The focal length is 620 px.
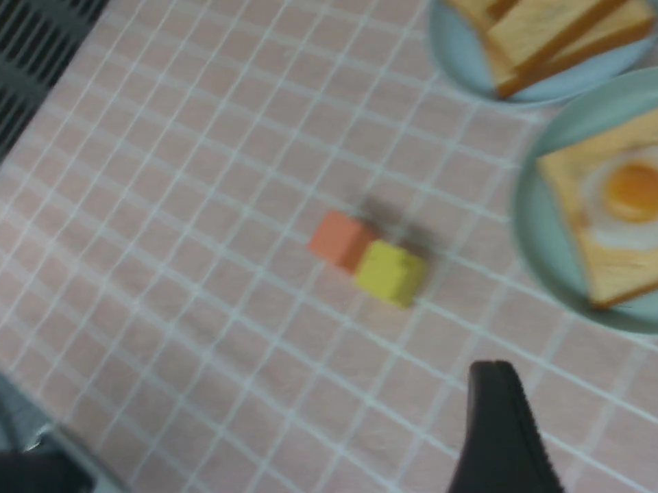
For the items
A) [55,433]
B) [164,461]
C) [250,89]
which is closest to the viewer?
[164,461]

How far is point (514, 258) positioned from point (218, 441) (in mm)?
269

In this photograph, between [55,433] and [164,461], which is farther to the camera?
[55,433]

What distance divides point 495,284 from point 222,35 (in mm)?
398

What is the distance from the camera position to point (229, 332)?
0.524m

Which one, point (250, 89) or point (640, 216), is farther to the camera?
point (250, 89)

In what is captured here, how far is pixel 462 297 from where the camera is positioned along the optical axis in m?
0.442

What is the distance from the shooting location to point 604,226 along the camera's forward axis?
1.277 ft

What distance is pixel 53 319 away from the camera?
623mm

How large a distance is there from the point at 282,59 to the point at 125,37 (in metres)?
0.232

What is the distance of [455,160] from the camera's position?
0.480 m

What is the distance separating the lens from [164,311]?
1.848 feet

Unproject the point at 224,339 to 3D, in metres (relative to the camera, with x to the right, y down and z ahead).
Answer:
(-0.087, 0.078, 0.524)

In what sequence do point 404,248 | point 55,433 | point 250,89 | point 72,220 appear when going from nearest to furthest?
point 404,248, point 55,433, point 250,89, point 72,220

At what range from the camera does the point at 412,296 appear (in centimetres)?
45.7

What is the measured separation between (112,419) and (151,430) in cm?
4.4

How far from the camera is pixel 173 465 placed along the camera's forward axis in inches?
19.86

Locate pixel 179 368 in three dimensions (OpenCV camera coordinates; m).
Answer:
(-0.126, 0.104, 0.535)

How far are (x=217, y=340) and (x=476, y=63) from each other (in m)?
0.312

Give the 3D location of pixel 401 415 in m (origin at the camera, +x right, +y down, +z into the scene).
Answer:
(0.051, 0.120, 0.434)

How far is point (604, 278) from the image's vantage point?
0.382 metres

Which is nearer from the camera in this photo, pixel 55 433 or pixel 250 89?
pixel 55 433

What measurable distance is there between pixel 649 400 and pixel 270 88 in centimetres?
41.8
